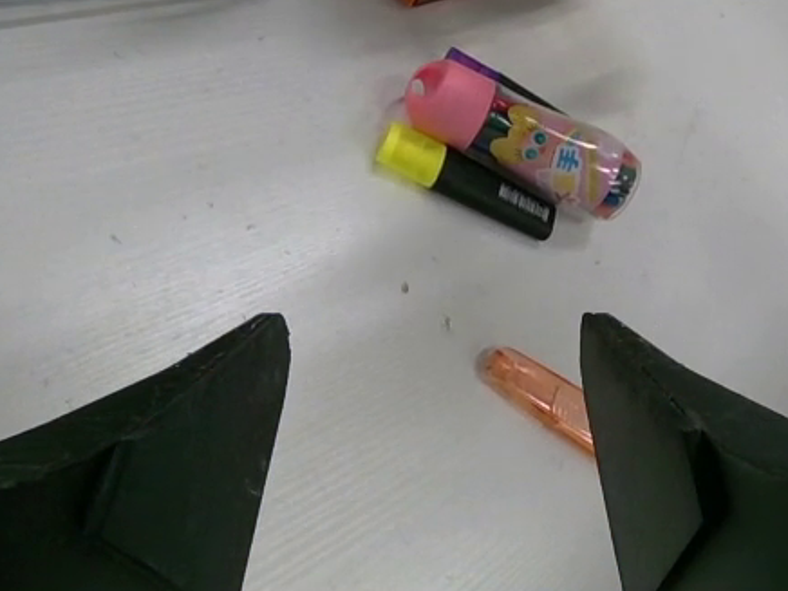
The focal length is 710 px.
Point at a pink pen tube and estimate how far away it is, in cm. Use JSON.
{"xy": [570, 159], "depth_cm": 37.5}
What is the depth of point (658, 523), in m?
0.09
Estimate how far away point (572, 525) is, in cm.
33.6
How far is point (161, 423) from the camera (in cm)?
8.9
